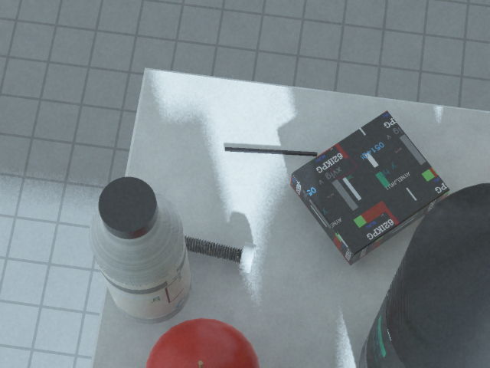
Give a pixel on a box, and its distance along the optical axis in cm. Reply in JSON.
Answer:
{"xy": [368, 187], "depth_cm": 76.2}

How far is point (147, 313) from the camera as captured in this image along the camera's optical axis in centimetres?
73.1

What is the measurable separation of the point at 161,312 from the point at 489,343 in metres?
0.279

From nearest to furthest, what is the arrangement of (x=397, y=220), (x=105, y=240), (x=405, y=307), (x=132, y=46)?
1. (x=405, y=307)
2. (x=105, y=240)
3. (x=397, y=220)
4. (x=132, y=46)

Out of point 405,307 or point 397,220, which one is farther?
point 397,220

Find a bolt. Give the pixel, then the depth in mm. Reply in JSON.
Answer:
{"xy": [224, 251], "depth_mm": 761}

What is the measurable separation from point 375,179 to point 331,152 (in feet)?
0.109

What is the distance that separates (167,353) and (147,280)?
0.188ft

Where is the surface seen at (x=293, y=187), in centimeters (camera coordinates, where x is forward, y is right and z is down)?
(78.4, 3.2, 0.2)

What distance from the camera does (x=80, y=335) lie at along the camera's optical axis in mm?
1472

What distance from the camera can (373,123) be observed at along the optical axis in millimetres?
777

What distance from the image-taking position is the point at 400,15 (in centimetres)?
161.7

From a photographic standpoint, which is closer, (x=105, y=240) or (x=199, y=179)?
(x=105, y=240)

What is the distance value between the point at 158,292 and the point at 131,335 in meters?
0.077

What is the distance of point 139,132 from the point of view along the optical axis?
80.2cm

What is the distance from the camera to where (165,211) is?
2.117 feet

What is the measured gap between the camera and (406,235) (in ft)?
2.550

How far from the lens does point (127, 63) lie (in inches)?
62.77

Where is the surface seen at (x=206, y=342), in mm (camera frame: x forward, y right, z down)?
(692, -22, 92)
